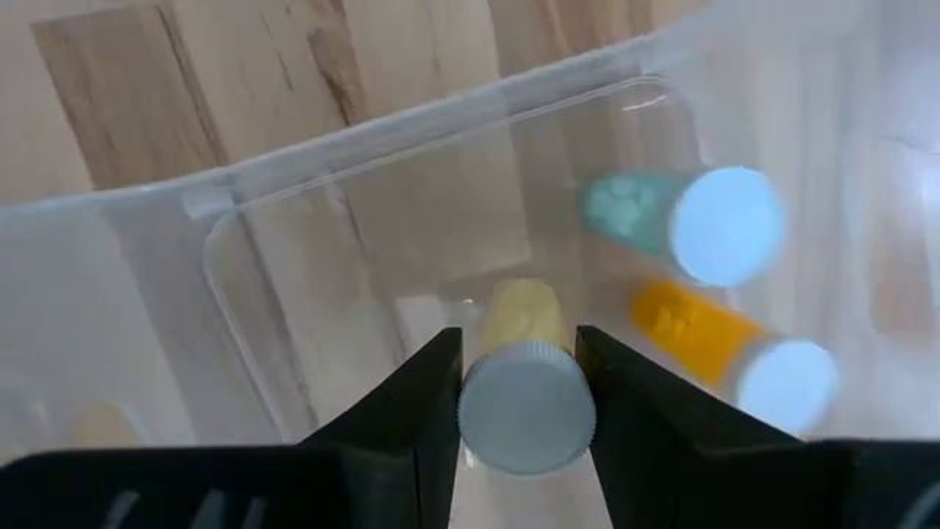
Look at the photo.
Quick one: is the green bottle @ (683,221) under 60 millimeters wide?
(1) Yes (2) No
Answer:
1
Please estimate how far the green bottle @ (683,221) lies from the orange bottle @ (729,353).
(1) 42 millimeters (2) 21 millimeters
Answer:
1
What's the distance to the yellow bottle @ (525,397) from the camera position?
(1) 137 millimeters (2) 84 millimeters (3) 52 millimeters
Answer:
2
